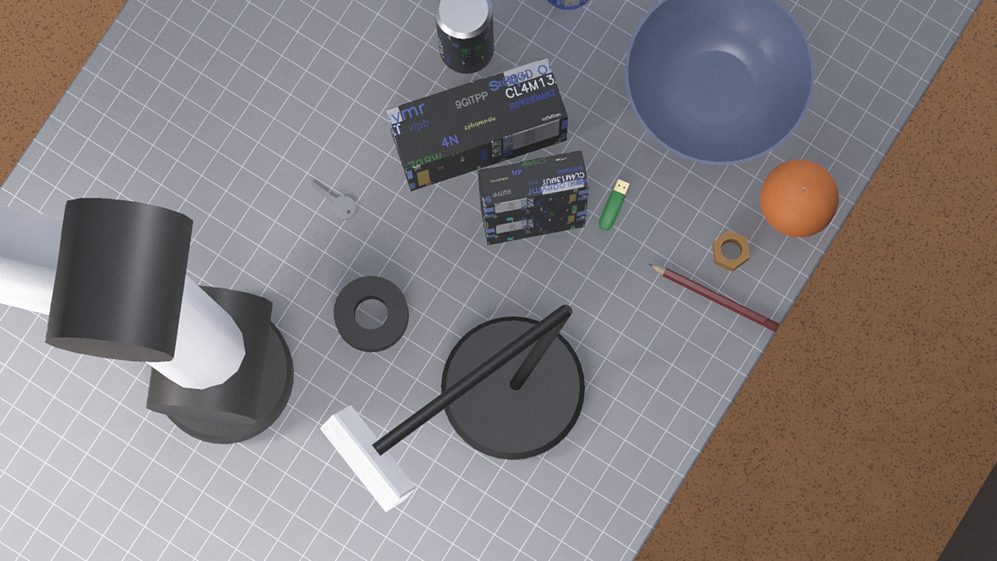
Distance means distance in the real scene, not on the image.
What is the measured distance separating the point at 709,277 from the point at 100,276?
723 millimetres

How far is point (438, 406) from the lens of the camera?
2256mm

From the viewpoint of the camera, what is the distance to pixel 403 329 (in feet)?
8.244

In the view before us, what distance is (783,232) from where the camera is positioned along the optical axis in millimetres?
2506

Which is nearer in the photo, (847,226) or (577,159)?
(577,159)

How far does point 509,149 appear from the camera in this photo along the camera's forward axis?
2.518 m

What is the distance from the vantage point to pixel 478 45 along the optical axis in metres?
2.483

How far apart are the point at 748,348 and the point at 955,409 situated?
977 millimetres

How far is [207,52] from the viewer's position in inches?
101.65

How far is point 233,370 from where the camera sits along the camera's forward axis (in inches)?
92.47

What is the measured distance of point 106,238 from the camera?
79.45 inches

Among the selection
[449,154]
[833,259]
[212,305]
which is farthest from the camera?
[833,259]

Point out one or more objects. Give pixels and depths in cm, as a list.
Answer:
- plug (613,205): 254.0 cm

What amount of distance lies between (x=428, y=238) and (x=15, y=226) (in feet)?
1.805

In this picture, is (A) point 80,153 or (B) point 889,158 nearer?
(A) point 80,153

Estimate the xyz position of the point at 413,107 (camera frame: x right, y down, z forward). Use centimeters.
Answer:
(-7.8, -16.0, 247.4)

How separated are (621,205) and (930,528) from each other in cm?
103.8

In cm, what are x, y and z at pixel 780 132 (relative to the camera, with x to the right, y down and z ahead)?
(26.6, -14.0, 252.1)
